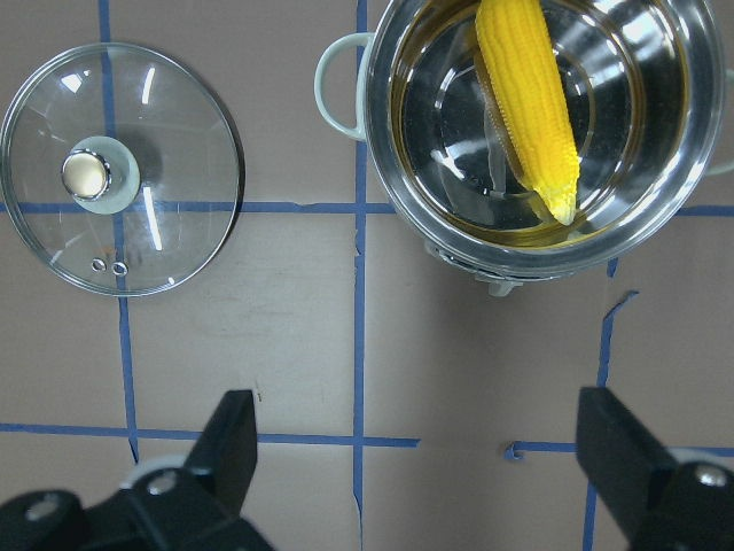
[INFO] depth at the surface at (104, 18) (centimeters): 49.5
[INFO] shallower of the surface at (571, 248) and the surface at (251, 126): surface at (571, 248)
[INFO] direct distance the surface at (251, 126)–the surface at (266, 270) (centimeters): 13.7
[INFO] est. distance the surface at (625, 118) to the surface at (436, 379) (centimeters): 28.8
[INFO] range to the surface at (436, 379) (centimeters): 53.3
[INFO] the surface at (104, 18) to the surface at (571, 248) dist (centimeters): 46.1
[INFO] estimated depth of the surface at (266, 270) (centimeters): 52.6
